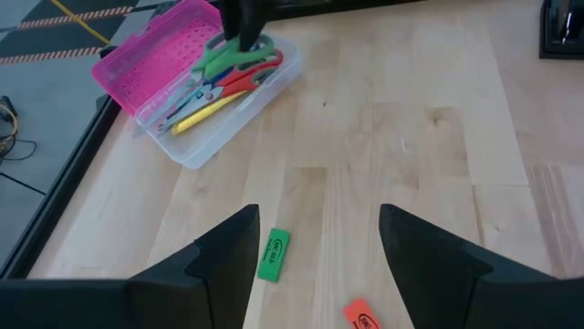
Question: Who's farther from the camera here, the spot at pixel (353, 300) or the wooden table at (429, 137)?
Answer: The wooden table at (429, 137).

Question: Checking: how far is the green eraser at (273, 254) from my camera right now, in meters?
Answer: 0.285 m.

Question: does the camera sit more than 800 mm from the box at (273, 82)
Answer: No.

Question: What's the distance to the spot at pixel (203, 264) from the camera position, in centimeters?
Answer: 6.4 cm.

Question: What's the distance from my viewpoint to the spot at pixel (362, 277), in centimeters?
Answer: 26.1 cm.

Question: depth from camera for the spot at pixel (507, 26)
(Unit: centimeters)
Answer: 36.5 cm.

